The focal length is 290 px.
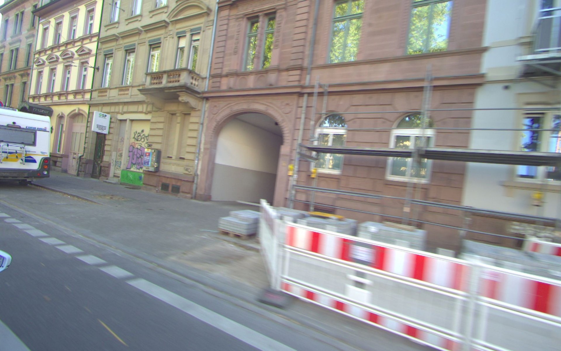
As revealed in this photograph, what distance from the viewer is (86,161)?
18.1 metres

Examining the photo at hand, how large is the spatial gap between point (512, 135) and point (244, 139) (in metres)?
10.6

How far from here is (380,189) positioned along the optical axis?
342 inches

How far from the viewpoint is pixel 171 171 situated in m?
13.8

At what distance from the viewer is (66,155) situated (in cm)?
2025

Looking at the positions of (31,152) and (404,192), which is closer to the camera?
(404,192)

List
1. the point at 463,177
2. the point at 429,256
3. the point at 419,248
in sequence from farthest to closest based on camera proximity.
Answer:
the point at 463,177 > the point at 429,256 > the point at 419,248

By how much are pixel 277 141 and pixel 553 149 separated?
40.8 feet

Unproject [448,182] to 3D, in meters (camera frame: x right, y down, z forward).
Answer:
(4.51, -0.03, 7.79)

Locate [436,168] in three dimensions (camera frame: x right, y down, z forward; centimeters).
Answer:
(426, -40, 794)

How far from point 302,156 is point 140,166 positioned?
9.95 metres

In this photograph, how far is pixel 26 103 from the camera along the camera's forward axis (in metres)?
20.8

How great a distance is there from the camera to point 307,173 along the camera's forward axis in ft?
32.9

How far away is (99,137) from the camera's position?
18275mm

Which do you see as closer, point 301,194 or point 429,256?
point 429,256

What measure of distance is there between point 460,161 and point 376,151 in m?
2.09

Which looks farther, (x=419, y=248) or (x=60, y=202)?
(x=60, y=202)

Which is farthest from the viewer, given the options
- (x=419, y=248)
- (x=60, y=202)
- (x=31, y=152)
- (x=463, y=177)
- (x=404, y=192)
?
(x=31, y=152)

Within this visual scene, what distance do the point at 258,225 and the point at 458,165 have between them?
5.49 m

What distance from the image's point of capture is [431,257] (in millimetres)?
7025

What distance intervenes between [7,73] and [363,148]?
35.3 metres

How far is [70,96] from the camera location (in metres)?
20.2

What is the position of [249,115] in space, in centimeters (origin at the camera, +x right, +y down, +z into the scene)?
(-143, -287, 1267)
